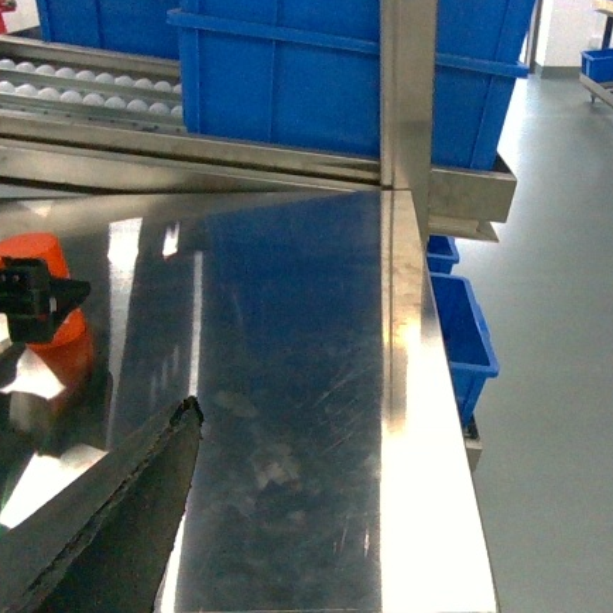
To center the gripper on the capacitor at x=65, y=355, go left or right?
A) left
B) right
A)
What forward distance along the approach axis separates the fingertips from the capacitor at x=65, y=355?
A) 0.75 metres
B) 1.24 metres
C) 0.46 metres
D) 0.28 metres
D)
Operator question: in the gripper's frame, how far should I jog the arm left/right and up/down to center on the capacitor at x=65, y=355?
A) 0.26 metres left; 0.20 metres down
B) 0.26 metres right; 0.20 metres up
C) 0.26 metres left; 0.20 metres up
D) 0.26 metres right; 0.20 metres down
A)
